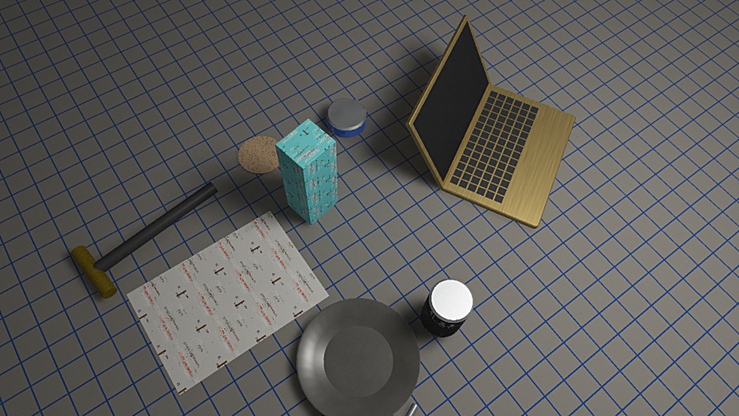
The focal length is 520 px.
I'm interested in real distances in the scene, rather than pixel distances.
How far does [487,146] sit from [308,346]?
547mm

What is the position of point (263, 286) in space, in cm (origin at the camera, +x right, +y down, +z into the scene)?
(-19.4, 14.3, 94.4)

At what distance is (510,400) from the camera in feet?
2.858

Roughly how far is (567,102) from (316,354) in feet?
2.558

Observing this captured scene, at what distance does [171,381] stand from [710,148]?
1185 mm

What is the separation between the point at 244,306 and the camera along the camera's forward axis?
36.43 inches

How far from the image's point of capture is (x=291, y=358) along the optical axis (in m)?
0.888

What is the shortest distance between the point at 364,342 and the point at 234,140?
50.0 centimetres

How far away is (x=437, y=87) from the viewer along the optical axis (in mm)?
976

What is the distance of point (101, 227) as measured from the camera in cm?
98.4

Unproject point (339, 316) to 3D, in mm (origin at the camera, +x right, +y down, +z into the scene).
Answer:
(-53, 192, 912)

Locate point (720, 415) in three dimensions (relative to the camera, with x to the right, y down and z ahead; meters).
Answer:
(0.595, 0.352, 0.874)

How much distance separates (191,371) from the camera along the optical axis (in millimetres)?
872

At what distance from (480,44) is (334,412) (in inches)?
34.85

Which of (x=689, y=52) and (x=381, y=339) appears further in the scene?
(x=689, y=52)

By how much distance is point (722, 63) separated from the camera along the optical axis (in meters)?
1.239

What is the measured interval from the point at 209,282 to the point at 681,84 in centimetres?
113.6

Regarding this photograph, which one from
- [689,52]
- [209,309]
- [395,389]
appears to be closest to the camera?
[395,389]

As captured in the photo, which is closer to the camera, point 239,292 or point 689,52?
point 239,292

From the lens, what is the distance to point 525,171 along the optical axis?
106.5 centimetres

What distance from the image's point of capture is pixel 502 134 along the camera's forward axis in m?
1.104

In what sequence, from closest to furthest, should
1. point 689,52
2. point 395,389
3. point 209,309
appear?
point 395,389, point 209,309, point 689,52
